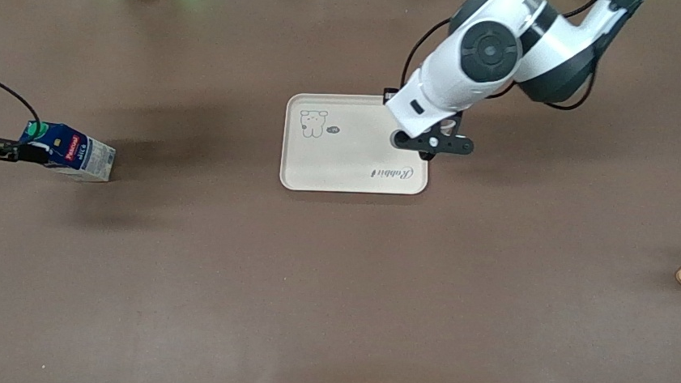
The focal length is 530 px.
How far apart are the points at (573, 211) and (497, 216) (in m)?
0.155
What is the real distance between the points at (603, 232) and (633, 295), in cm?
12.8
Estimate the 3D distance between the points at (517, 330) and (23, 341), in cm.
93.0
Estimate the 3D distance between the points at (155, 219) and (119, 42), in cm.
44.5
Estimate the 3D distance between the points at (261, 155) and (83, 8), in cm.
58.2
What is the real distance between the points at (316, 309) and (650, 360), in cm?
62.4
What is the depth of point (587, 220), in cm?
107.0
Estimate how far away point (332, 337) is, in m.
1.005
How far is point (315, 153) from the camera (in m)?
1.138
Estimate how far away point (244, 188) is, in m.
1.113
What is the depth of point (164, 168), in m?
1.131
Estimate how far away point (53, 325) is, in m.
1.020
